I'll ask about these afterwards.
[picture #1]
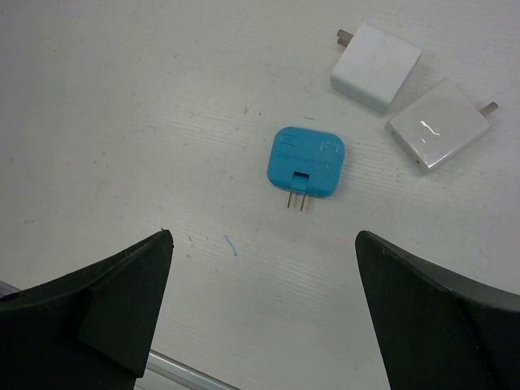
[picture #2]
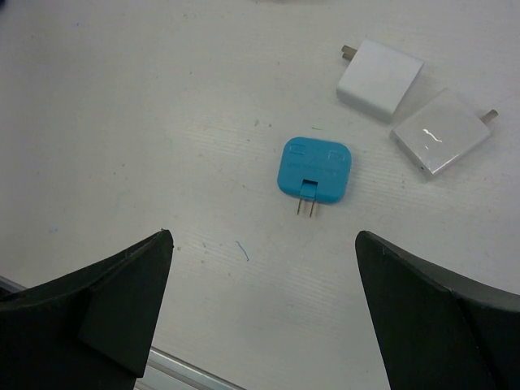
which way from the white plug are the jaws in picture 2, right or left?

Left

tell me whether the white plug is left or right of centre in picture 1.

Right

